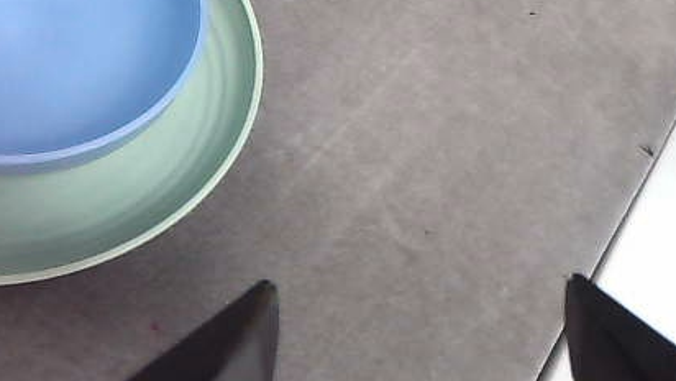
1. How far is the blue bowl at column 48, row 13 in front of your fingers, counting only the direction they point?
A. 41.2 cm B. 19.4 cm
B
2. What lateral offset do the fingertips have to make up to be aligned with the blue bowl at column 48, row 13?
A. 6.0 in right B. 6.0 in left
B
